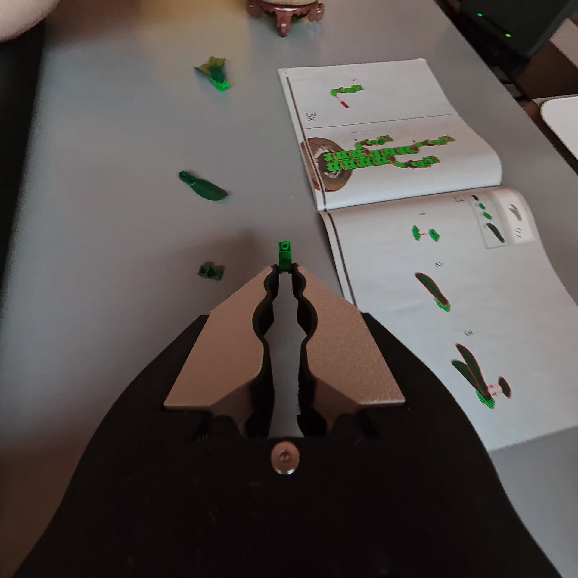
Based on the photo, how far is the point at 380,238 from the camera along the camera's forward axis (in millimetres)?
196

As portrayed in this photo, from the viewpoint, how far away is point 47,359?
6.18 inches

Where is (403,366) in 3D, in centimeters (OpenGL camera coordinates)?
(3.5, -2.4, -7.4)

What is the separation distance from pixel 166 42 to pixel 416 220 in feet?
1.147

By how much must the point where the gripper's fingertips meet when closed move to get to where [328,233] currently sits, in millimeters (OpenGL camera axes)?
(33, 31, -40)

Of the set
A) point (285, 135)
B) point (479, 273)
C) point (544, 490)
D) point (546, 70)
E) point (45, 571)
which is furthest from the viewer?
point (546, 70)

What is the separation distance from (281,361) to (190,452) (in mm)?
115

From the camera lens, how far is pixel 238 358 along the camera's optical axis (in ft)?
0.253

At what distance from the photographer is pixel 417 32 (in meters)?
0.314

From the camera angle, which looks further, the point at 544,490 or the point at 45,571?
the point at 544,490

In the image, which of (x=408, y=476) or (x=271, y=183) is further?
(x=271, y=183)

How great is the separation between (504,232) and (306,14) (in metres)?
0.358

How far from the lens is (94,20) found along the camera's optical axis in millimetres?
291

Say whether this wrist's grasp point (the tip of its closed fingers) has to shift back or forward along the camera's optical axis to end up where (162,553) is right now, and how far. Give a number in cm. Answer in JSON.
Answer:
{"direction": "back", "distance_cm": 11.4}

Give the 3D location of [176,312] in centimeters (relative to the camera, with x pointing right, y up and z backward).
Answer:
(-8.0, -1.6, -17.2)

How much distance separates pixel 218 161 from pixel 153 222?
0.082 m

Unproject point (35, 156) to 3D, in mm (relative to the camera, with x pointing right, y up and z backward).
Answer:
(-224, 117, -214)

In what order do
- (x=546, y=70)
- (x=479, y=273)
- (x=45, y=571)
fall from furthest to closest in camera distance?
1. (x=546, y=70)
2. (x=479, y=273)
3. (x=45, y=571)

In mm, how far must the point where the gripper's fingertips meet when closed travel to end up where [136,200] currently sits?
149

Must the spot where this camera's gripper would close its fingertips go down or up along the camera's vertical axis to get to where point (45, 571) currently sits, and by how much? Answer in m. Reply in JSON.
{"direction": "down", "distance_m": 0.059}

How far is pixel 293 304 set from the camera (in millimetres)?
178

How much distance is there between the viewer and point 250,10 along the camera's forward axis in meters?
0.302

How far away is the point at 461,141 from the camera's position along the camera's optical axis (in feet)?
0.774

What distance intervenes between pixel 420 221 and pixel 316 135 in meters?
0.131

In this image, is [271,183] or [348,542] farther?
[271,183]

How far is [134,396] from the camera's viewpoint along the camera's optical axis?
6.6 cm

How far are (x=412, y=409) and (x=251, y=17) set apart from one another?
1.500ft
